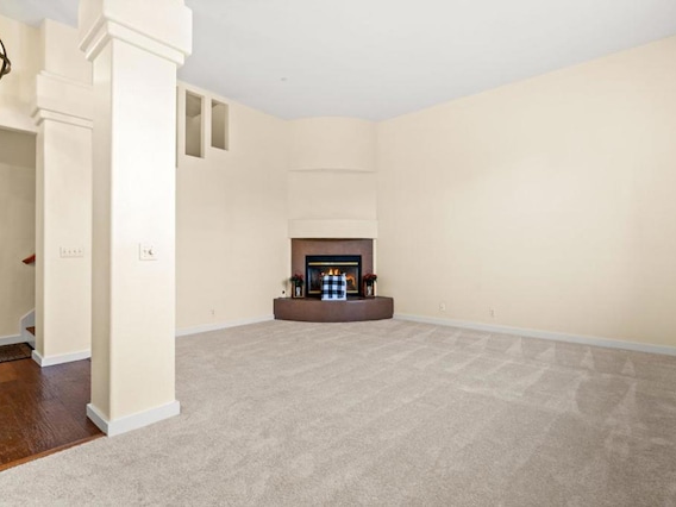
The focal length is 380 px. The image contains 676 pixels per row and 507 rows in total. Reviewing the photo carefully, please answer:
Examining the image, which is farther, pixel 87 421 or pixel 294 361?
pixel 294 361

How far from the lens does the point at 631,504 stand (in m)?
1.80

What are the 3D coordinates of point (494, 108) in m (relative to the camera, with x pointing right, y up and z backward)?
(2.27, 2.10, -5.70)

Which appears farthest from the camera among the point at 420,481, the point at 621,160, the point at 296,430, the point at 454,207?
the point at 454,207

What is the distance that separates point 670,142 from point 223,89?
5630mm

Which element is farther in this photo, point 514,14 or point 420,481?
point 514,14

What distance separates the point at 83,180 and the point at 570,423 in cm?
491

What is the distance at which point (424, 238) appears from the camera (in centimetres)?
645

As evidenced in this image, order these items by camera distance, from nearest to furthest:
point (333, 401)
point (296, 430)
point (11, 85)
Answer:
point (296, 430), point (333, 401), point (11, 85)

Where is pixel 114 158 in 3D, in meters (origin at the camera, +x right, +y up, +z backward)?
(-1.40, 0.59, -2.35)

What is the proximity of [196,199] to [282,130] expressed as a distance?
2.22 m

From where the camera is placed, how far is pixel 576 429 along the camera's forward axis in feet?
8.33

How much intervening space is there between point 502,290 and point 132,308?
15.9ft

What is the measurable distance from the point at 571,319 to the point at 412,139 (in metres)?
3.63

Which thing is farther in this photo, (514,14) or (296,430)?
(514,14)

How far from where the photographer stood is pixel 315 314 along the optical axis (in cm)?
623

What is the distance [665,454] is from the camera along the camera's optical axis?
225 cm

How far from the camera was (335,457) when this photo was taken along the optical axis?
2126mm

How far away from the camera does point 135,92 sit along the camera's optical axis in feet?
8.02

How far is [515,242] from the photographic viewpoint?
18.0 ft

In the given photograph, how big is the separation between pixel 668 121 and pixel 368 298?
4464mm

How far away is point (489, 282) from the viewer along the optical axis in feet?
18.8

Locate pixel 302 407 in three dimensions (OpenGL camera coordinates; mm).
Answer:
(-260, -1124, -2798)
